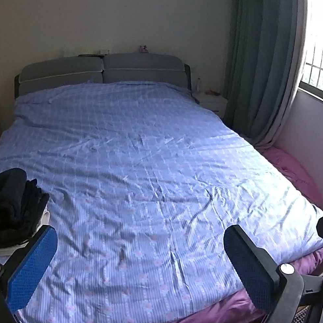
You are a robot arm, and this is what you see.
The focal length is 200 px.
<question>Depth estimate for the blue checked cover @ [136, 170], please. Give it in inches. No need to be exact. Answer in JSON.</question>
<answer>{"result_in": 34}</answer>
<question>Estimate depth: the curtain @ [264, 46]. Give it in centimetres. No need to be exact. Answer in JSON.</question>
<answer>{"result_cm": 159}</answer>
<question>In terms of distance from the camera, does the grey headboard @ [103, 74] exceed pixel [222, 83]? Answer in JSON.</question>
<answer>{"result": false}</answer>
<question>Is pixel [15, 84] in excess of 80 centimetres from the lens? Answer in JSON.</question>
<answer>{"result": true}</answer>
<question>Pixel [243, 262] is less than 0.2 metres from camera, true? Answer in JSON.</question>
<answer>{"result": true}</answer>
